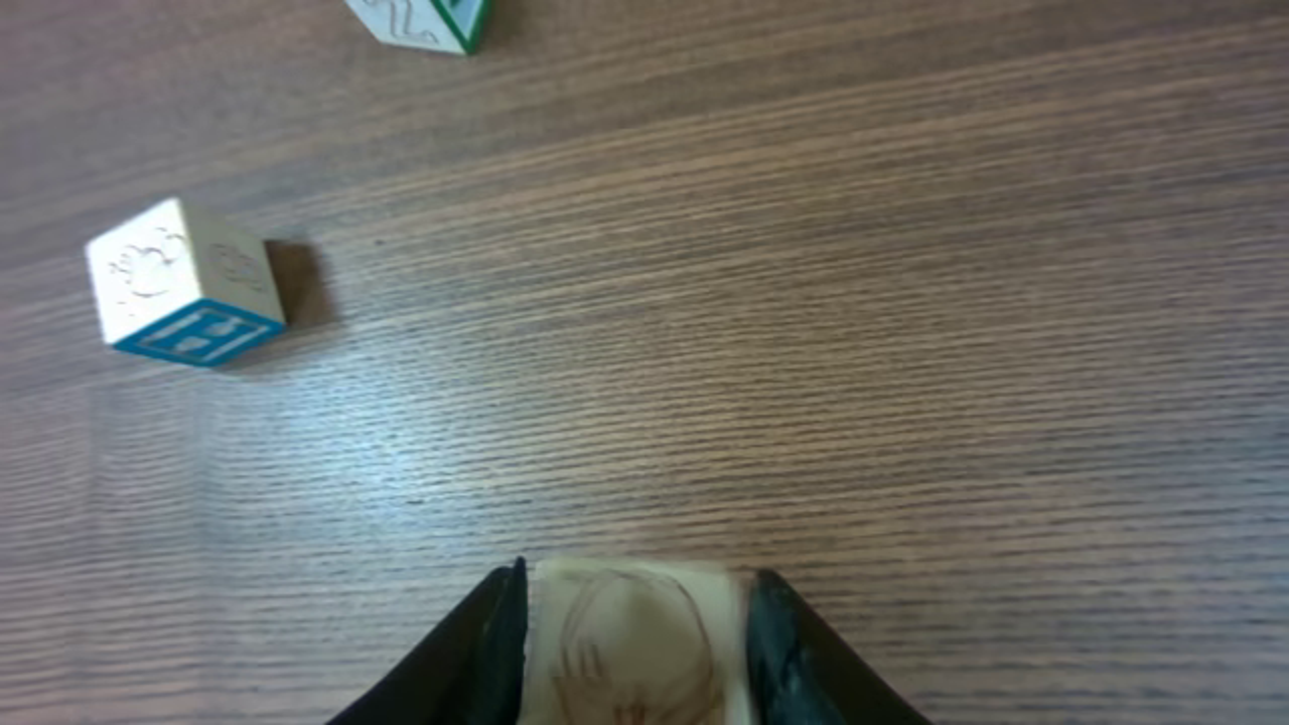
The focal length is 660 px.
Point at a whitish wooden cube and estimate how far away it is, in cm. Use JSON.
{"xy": [186, 293], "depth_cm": 15.9}
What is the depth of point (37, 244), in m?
0.213
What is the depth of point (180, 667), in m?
0.174
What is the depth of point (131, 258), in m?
0.164
